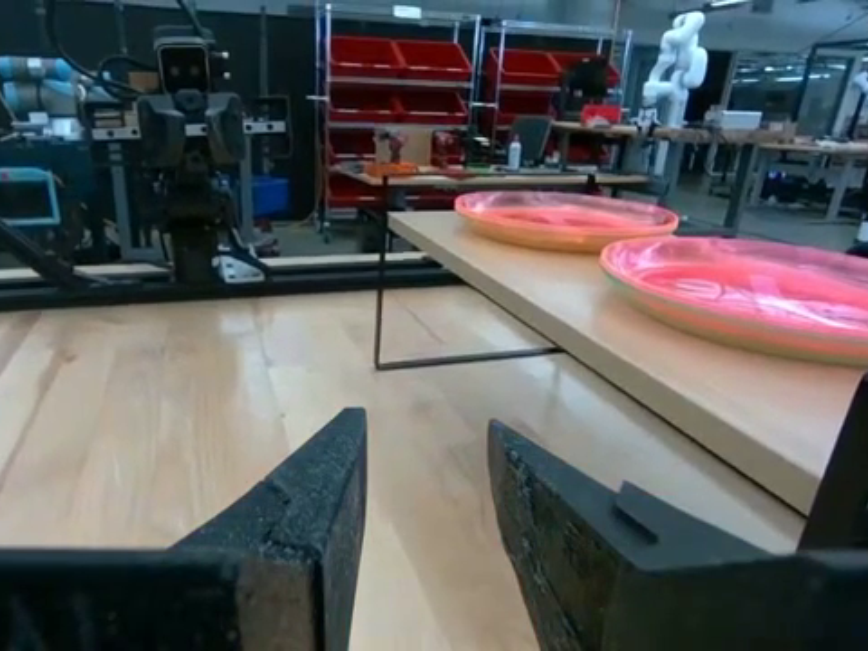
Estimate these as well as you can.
How far are you from the pink plate seen at <796, 301>? Measure from the fingertips.
26.1 cm
